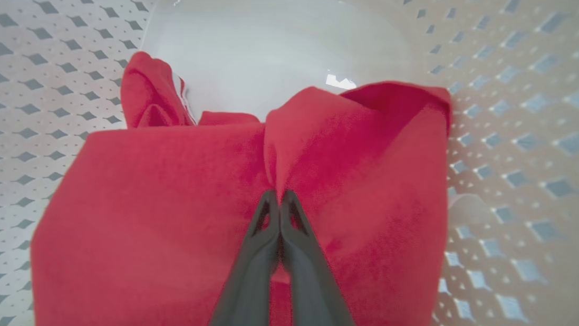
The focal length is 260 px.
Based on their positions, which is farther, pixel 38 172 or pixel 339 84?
pixel 339 84

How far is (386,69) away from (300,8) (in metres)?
0.075

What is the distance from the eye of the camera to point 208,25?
20.5 cm

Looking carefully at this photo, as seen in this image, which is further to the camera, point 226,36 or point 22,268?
point 226,36

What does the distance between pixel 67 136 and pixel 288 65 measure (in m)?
0.164

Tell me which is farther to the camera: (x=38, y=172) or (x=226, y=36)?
(x=226, y=36)

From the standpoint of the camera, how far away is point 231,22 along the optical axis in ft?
0.669

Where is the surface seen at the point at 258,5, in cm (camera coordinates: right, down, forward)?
(-2.3, -11.6, 19.3)

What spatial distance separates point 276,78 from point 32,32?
0.490 ft

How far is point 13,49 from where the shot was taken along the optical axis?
0.120 metres

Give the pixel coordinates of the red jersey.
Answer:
(157, 205)

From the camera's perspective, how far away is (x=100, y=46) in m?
0.164

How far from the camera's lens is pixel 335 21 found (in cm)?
18.4

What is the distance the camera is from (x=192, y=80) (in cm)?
21.3

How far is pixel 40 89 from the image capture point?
5.44 inches

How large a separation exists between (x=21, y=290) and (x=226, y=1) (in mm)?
239

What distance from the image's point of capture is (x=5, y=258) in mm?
134

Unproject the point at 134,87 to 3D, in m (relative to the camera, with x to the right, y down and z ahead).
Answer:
(-0.098, -0.048, 0.161)
